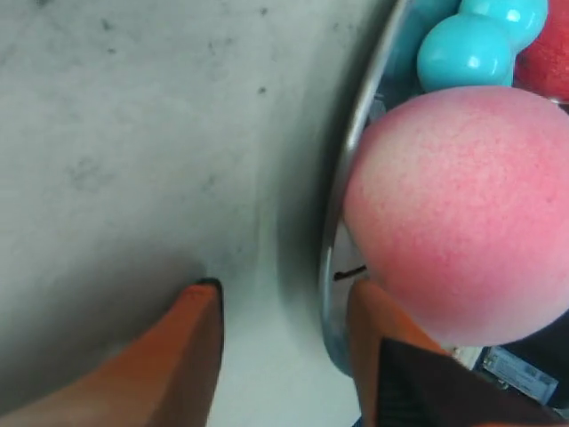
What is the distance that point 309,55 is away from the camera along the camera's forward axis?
0.119 m

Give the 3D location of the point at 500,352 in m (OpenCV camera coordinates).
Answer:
(0.207, 0.151, 0.421)

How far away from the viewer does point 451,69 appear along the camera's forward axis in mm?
151

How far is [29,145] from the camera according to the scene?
0.075m

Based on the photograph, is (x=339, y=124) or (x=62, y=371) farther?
(x=339, y=124)

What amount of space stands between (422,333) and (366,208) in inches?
1.63

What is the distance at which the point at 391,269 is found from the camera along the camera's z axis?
0.389 ft

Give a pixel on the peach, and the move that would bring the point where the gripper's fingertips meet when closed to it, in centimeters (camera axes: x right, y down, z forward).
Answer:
[453,205], offset (4.0, -2.9, -1.1)

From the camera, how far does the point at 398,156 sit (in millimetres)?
117

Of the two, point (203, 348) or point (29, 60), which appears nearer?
point (29, 60)

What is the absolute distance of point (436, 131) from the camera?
0.115 m

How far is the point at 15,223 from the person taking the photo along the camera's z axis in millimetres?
78

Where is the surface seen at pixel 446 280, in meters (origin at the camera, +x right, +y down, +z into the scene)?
(0.041, 0.022, 0.110)

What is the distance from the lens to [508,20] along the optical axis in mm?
155

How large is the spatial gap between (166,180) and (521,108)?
0.093 m

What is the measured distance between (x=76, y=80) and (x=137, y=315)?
0.058 metres
